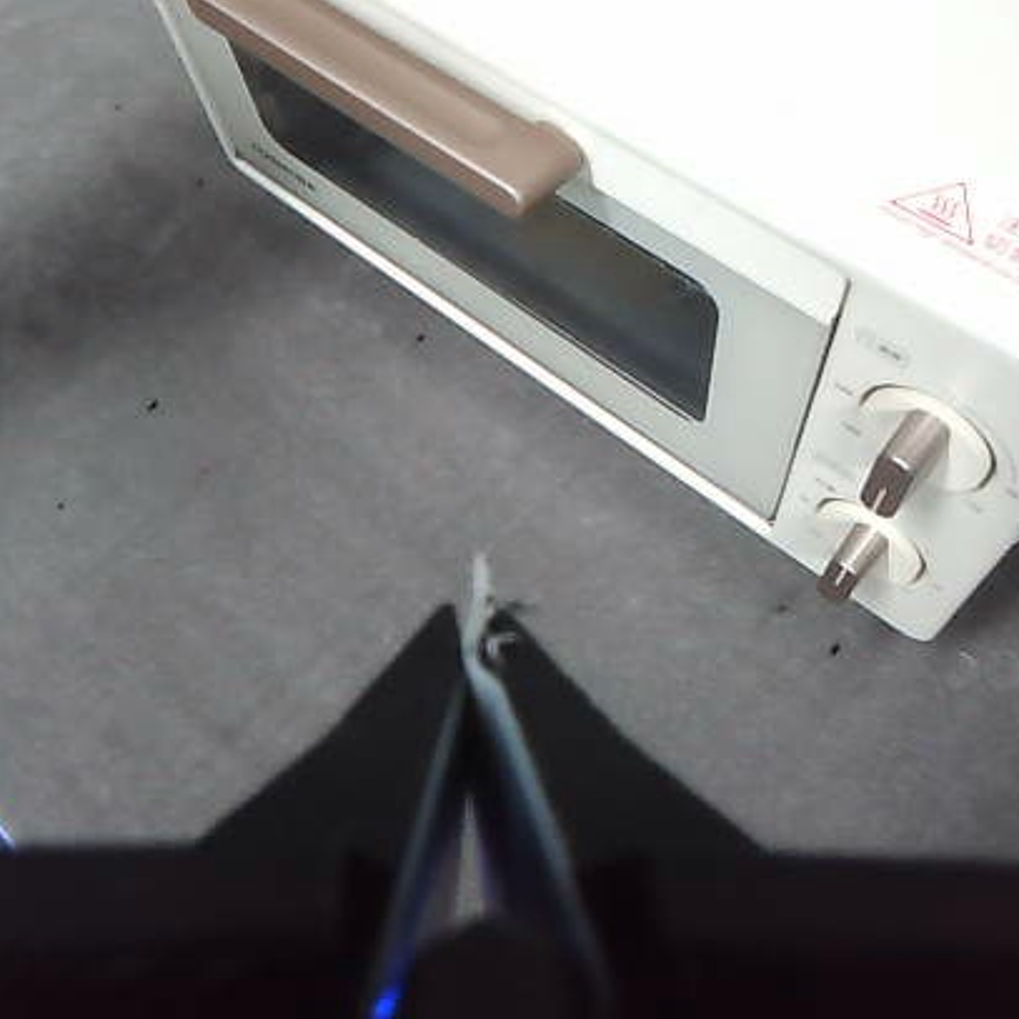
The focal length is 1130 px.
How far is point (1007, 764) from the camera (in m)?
0.397
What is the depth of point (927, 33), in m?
0.290
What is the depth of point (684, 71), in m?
0.293
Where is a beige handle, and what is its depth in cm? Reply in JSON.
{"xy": [509, 161], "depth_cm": 29.8}
